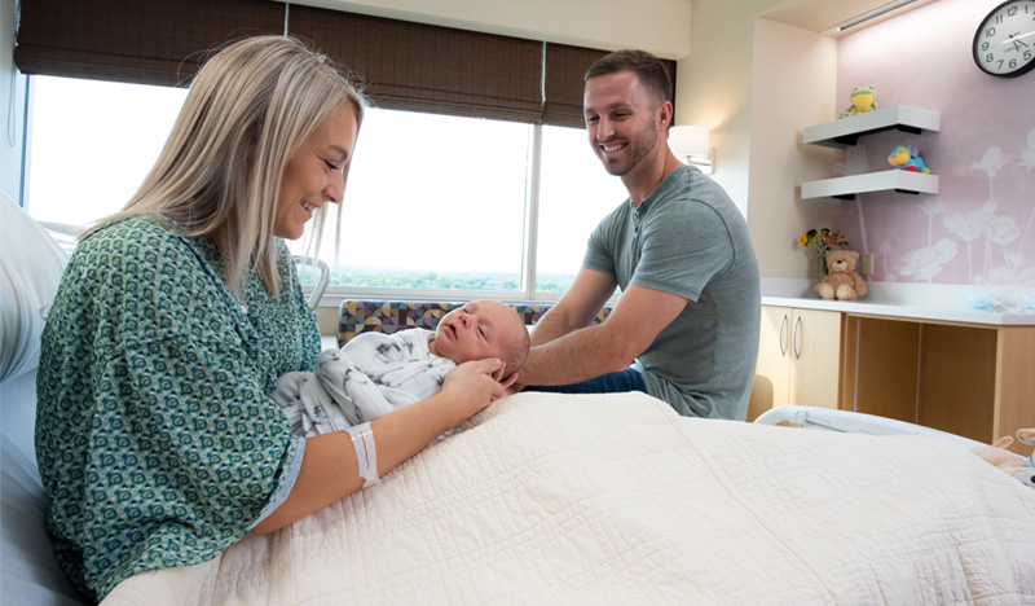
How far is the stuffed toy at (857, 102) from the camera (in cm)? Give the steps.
Opposite edges: (838, 116), (877, 107)
Actual span ~ 22.9 cm
Span in pixels = sqrt((877 - 838)**2 + (116 - 107)**2) = 40 px
Focal length ~ 600 px
Depth = focal length * actual span / span in pixels = 600 * 22.9 / 40 = 343.5 cm
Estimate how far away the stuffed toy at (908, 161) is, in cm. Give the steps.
Opposite edges: (888, 162), (929, 168)
Actual span ~ 22.6 cm
Span in pixels = sqrt((929 - 888)**2 + (168 - 162)**2) = 41 px
Depth = focal length * actual span / span in pixels = 600 * 22.6 / 41 = 330.7 cm
